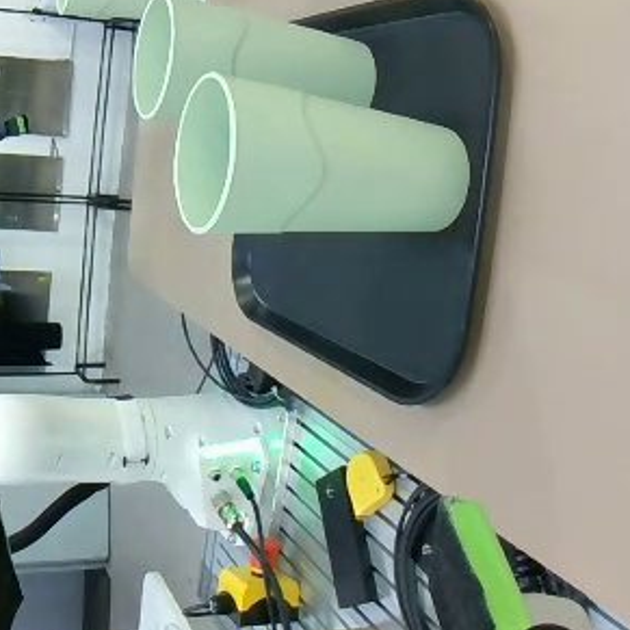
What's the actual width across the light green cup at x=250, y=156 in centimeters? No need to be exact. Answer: The width of the light green cup at x=250, y=156 is 7 cm.
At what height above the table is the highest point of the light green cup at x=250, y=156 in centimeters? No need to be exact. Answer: Measured up from the table, the highest point of the light green cup at x=250, y=156 is at 16 cm.
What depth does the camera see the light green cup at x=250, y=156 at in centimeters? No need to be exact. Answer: From the look of it, the light green cup at x=250, y=156 is 38 cm from the camera.
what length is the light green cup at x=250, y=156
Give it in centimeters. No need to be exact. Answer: Measured end to end, the light green cup at x=250, y=156 is approximately 17 cm.
